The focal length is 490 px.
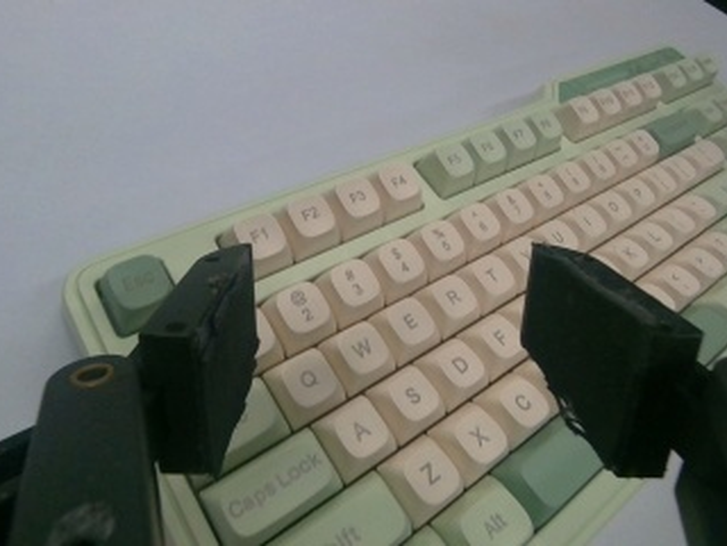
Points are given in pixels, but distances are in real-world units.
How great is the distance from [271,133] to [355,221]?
0.310 feet

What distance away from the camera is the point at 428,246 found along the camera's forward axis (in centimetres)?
16.7

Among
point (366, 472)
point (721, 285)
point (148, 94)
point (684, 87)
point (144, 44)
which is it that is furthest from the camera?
point (684, 87)

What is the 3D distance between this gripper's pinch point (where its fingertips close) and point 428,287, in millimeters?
53

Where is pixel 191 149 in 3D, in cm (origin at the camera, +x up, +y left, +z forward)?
(5.5, 7.7, 21.7)

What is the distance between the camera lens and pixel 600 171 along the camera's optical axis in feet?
0.705

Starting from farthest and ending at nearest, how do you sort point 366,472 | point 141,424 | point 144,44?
point 144,44, point 366,472, point 141,424

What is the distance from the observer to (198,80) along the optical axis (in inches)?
9.62

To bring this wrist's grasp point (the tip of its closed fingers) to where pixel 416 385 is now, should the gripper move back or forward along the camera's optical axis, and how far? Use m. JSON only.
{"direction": "forward", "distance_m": 0.031}

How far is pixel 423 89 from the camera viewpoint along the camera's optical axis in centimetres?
28.3

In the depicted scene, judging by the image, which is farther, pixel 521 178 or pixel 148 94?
pixel 148 94

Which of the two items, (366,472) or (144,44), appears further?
(144,44)

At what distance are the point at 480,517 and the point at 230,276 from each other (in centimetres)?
9.2

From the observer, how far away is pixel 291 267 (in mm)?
157

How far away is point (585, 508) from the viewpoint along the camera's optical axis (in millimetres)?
141

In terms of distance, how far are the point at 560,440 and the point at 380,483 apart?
0.188 ft

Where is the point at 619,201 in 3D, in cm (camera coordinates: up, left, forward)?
(3.0, -10.6, 21.0)

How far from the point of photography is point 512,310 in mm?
168

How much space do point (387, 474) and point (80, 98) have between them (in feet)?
0.691

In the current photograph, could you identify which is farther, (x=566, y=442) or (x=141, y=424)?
(x=566, y=442)

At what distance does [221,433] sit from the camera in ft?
0.253

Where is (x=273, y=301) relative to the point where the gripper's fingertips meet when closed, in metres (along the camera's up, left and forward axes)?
(-0.006, 0.031, 0.030)

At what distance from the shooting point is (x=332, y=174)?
0.735ft

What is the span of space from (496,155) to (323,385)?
120 millimetres

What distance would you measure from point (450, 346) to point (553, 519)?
0.054 metres

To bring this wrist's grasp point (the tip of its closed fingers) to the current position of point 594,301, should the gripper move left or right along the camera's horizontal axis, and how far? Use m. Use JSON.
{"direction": "right", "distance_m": 0.034}

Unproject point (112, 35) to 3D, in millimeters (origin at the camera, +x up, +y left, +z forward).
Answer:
(124, 131, 250)
